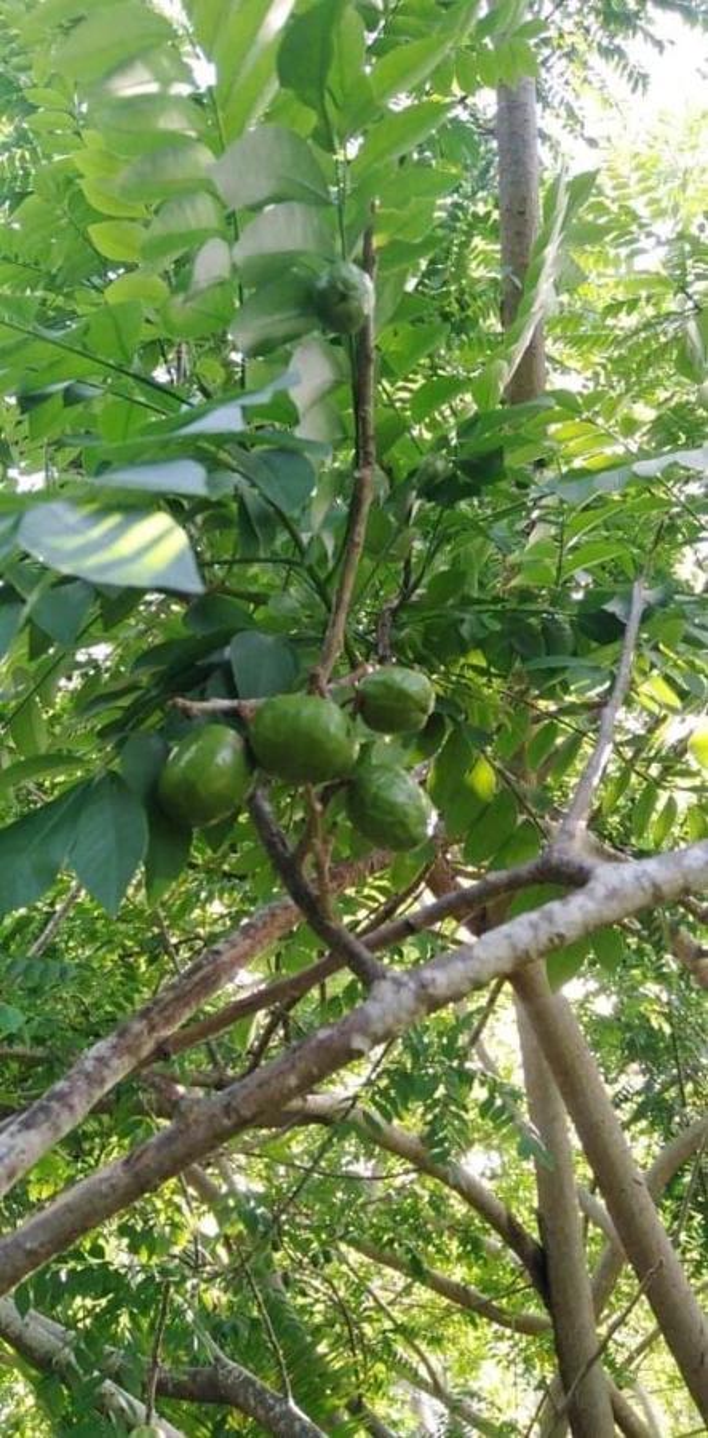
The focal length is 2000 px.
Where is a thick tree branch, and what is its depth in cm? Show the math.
Pixel: (381, 941)
Edges: (163, 1044), (579, 862)
Apparent span = sqrt((579 - 163)**2 + (1044 - 862)**2) = 454 px
True span ~ 31.0 cm
Depth = focal length * true span / apparent span = 2000 * 31.0 / 454 = 136.6 cm
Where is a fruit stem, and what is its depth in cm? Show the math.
Pixel: (358, 488)
Edges: (320, 692), (371, 226)
Apparent span = sqrt((371 - 320)**2 + (692 - 226)**2) = 469 px
True span ~ 28.9 cm
Depth = focal length * true span / apparent span = 2000 * 28.9 / 469 = 123.2 cm
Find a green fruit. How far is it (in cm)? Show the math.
Pixel: (205, 777)
Edges: (178, 823), (232, 729)
Apparent span = sqrt((232 - 178)**2 + (823 - 729)**2) = 108 px
True span ~ 6.5 cm
Depth = focal length * true span / apparent span = 2000 * 6.5 / 108 = 120.4 cm
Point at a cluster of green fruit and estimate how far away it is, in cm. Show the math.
Pixel: (309, 758)
Edges: (162, 774), (427, 719)
Apparent span = sqrt((427 - 162)**2 + (774 - 719)**2) = 271 px
True span ~ 16.4 cm
Depth = focal length * true span / apparent span = 2000 * 16.4 / 271 = 121.0 cm
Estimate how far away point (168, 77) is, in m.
1.307
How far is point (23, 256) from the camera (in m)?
1.995
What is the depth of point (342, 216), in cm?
121.9
